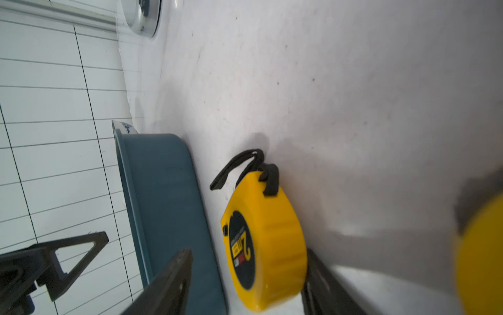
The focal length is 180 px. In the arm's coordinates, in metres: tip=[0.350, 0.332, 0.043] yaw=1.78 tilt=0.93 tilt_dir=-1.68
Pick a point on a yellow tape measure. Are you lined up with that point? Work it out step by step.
Yellow tape measure: pixel (266, 237)
Going straight down, the gripper lands at: (246, 258)
Error right in the image ≈ 0.016 m
Error up in the image ≈ 0.021 m
Image right, in the arm's axes = (cos(yaw), sin(yaw)) = (cos(1.78), sin(1.78)) = (-0.208, 0.978)
Image up, in the arm's axes = (-sin(yaw), cos(yaw)) = (-0.978, -0.208)
Move = error right × image right + error up × image up = 0.016 × (-0.208, 0.978) + 0.021 × (-0.978, -0.208) = (-0.024, 0.011) m
New position = tip + move = (0.350, 0.332) + (-0.024, 0.011) = (0.326, 0.343) m
Distance to move = √((-0.024)² + 0.011²) = 0.026 m
Lined up (within 0.02 m)? 0.026 ≥ 0.02, so no
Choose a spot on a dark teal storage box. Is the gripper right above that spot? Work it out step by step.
Dark teal storage box: pixel (163, 191)
Going straight down, the gripper lands at: (246, 258)
Error right in the image ≈ -0.106 m
Error up in the image ≈ 0.005 m
Image right, in the arm's axes = (cos(yaw), sin(yaw)) = (cos(1.78), sin(1.78)) = (-0.208, 0.978)
Image up, in the arm's axes = (-sin(yaw), cos(yaw)) = (-0.978, -0.208)
Move = error right × image right + error up × image up = -0.106 × (-0.208, 0.978) + 0.005 × (-0.978, -0.208) = (0.017, -0.105) m
New position = tip + move = (0.350, 0.332) + (0.017, -0.105) = (0.367, 0.227) m
Distance to move = √(0.017² + (-0.105)²) = 0.106 m
Lined up (within 0.02 m)? 0.106 ≥ 0.02, so no
